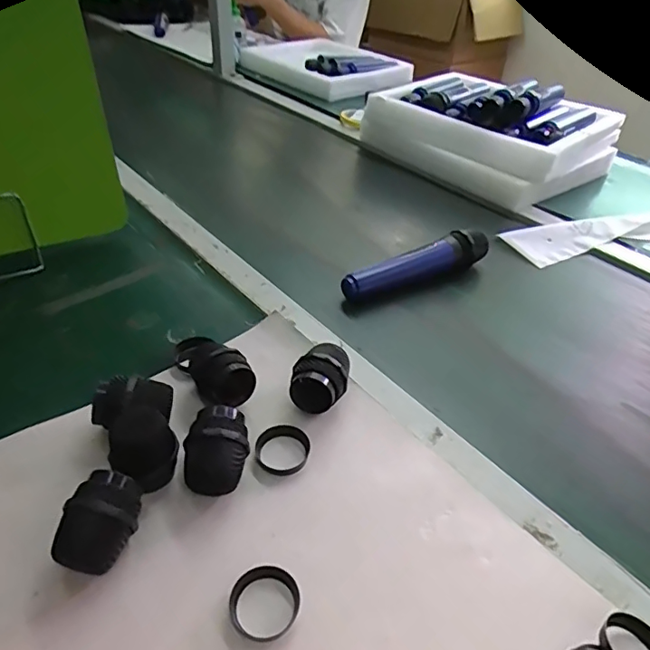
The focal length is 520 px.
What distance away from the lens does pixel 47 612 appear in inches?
13.22

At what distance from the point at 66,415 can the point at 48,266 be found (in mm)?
262

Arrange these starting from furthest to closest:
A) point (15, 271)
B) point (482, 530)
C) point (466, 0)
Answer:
1. point (466, 0)
2. point (15, 271)
3. point (482, 530)

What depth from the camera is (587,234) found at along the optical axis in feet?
2.42

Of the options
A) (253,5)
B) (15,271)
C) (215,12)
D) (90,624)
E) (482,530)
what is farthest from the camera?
(253,5)

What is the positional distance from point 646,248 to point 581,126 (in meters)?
0.25

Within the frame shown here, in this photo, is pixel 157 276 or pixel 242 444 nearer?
pixel 242 444

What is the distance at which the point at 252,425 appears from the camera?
0.44m

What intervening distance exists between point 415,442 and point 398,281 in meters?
0.23

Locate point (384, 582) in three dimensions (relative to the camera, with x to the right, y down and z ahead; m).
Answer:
(0.040, 0.174, 0.354)

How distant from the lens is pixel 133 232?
2.288 ft

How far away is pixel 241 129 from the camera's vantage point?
127.5cm

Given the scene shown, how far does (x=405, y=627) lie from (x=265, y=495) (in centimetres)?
13.6

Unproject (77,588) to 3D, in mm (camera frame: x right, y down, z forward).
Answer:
(-164, 175, 346)

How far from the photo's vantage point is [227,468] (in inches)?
15.24

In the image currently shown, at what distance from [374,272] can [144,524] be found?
0.35 metres

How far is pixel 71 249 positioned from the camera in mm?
663

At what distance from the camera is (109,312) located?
568 mm

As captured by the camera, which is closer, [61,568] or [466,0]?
[61,568]

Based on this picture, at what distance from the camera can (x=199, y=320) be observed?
0.56 meters

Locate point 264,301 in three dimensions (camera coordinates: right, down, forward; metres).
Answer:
(-0.067, -0.026, 0.584)

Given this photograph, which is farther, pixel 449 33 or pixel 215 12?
pixel 449 33

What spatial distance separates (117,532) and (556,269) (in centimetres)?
59.7
